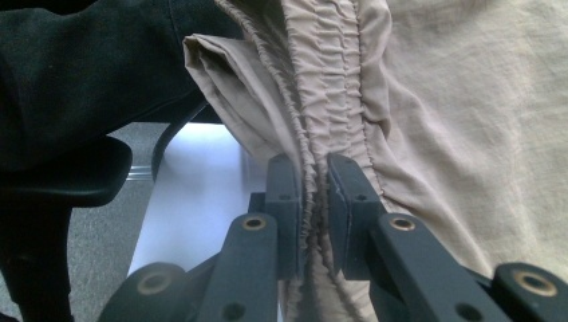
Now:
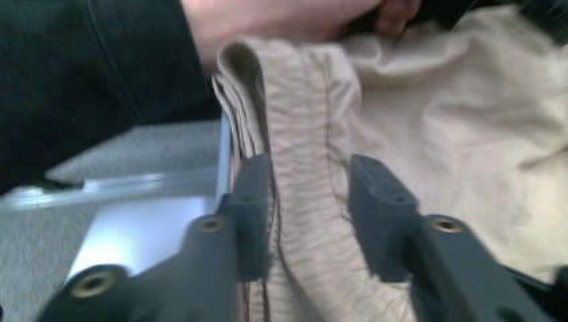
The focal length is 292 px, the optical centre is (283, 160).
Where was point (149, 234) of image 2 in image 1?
[205, 138]
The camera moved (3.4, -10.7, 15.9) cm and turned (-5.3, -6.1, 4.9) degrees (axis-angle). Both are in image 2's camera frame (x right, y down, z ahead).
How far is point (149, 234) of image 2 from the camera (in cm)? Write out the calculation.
Same point in image 1: (205, 138)
Lens distortion: small
With the camera's turn undone = (205, 138) rotated by (5.3, 6.1, -4.9) degrees = (234, 117)
Disparity in y = 117 - 234 = -117 px
Pixels from centre = 117 - 160 = -43 px
Depth = (focal length * move down - pixels from centre * move ahead) / disparity = (292 * (-10.7) - (-43) * 15.9) / (-117) = (-3124.4 - (-683.7)) / (-117) = -2440.7 / (-117) = 20.9 cm
